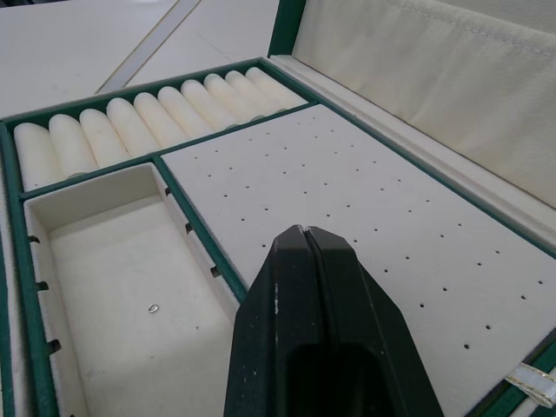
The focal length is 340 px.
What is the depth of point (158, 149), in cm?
14.0
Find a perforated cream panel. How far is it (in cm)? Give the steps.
Position in the image: (365, 208)
Edges: (205, 142), (524, 355)
Size in the image = √((524 - 205)² + (355 - 142)²) = 384 px
Actual size ≈ 12.7 cm
Depth = focal length · actual size / size in the image = 340 · 12.7 / 384 = 11.2 cm
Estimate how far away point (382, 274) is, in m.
0.102
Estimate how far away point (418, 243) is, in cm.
11.2
